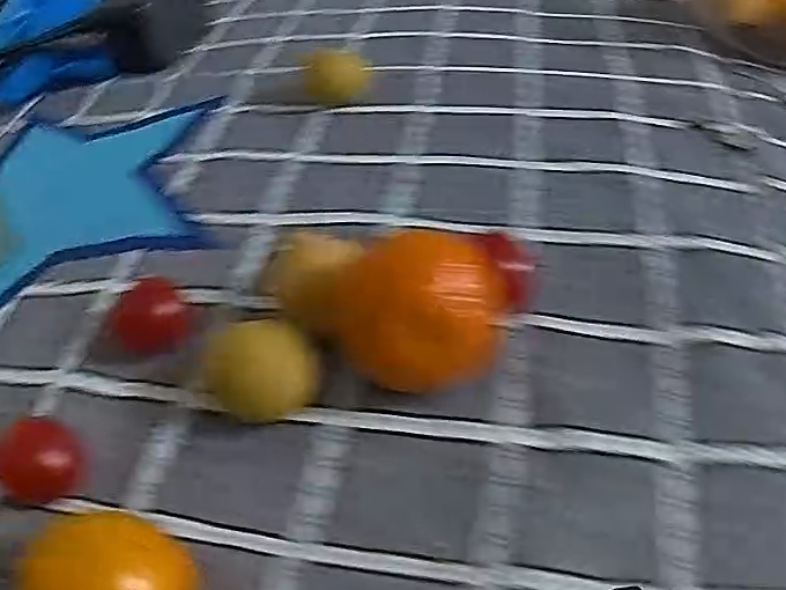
To tow the tomato at (38, 459) further from the centre of the photo, which side of it should the rope be tied to, left or right? -> Left
Suppose the robot picks up the orange at (102, 584), then the yellow fruit at (257, 364). Which way does its hand move between the picks, left or right? -> Right
Scanning the photo from top to bottom, do you reach the orange at (102, 584) after the tomato at (38, 459)? -> Yes
In this photo, which way should my eyes move to go from the orange at (102, 584) to the yellow fruit at (257, 364), left or right? -> Right
Suppose the image is rotated 180 degrees. Which of the tomato at (38, 459) or the yellow fruit at (257, 364) would end up nearer the bottom edge? -> The yellow fruit
Which direction, left or right, would you tug the tomato at (38, 459) to get it nearer the middle of the image? -> Right
